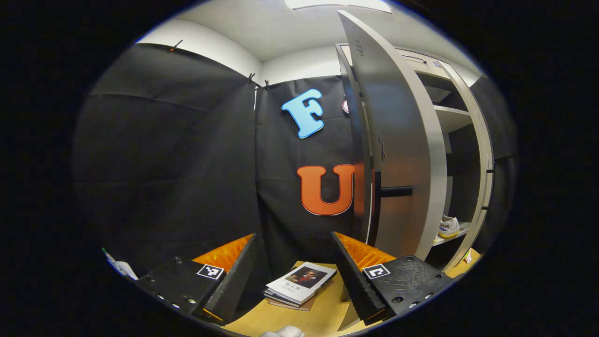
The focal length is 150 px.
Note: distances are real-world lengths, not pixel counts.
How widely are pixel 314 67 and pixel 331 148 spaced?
134.9 centimetres

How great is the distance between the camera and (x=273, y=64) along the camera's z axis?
1.432 m

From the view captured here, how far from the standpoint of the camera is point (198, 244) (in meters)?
0.490

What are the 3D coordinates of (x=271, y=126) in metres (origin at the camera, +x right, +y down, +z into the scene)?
(-0.164, -0.298, 0.856)

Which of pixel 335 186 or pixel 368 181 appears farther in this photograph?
pixel 335 186

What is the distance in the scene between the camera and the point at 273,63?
1432mm

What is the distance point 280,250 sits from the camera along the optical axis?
809 millimetres

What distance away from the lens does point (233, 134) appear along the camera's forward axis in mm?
717

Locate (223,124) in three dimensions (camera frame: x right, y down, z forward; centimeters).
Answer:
(-38.2, -26.5, 66.2)

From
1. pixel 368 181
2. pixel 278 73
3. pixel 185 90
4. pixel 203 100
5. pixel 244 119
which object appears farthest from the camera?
pixel 278 73

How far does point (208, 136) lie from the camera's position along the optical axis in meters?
0.599

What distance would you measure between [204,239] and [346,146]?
0.891 metres

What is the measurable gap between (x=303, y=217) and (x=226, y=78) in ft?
3.275

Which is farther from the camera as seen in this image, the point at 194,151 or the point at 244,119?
the point at 244,119

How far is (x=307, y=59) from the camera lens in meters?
1.373

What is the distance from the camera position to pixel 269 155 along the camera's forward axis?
84.4 cm

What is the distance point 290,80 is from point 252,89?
0.864 ft
